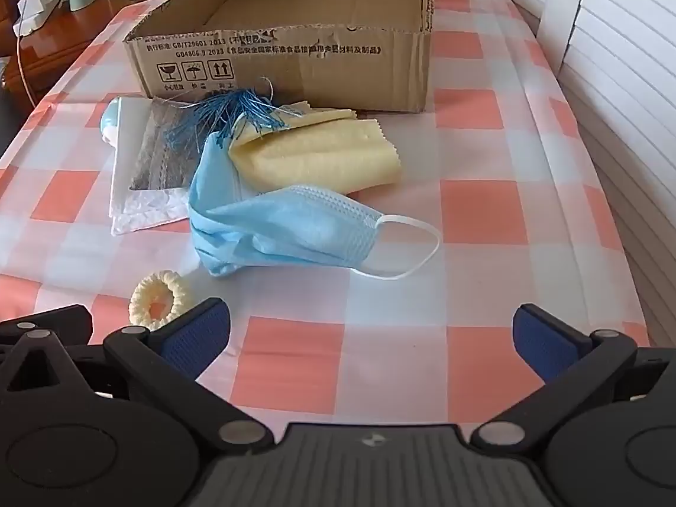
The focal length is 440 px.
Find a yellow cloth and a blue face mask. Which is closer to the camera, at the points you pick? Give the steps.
Yellow cloth: pixel (323, 148), depth ≈ 28.5 cm
Blue face mask: pixel (291, 225), depth ≈ 22.6 cm
Comparison: 22.6 < 28.5
Answer: blue face mask
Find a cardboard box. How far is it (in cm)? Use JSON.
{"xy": [241, 35], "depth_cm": 30.7}
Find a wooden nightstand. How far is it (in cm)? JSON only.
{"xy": [48, 52], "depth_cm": 59.1}
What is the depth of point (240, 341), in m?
0.23
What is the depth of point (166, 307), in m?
0.24
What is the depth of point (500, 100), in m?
0.37
